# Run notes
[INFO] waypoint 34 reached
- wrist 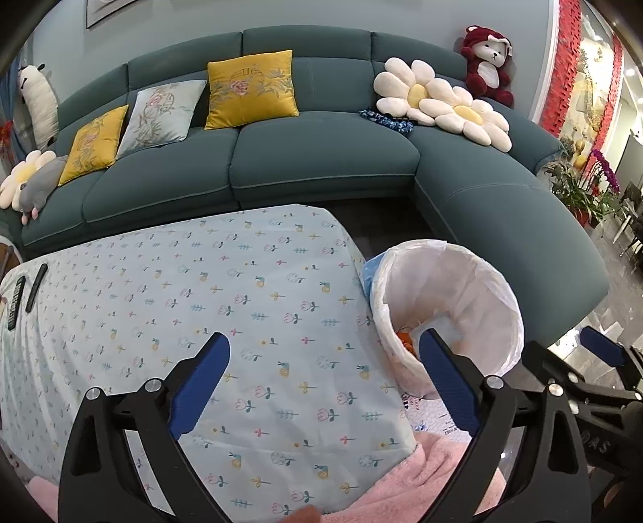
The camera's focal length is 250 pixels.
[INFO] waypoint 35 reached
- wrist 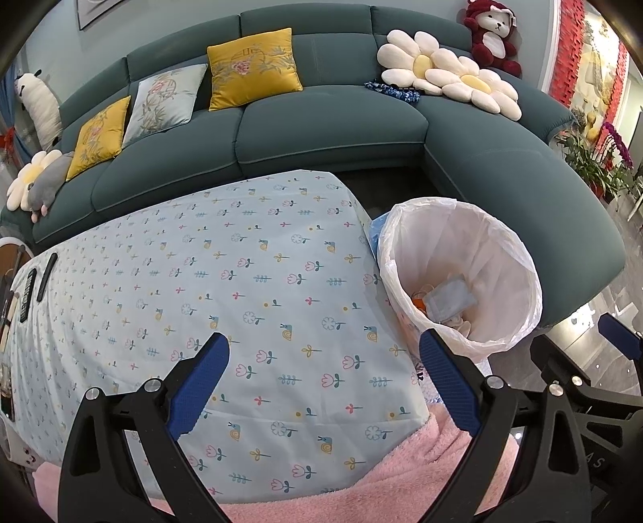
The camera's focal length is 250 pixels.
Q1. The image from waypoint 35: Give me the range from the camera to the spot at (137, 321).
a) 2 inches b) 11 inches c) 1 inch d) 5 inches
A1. b

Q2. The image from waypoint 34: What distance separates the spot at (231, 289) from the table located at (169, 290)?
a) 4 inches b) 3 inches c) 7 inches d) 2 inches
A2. a

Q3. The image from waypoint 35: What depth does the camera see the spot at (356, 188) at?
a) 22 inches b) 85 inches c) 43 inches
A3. c

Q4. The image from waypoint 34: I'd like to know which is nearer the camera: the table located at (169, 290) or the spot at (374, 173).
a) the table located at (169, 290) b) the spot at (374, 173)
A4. a

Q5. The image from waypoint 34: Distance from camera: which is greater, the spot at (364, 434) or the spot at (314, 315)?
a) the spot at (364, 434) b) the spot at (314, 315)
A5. b

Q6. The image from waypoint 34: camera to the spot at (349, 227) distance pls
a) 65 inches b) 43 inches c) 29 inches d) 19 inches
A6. b

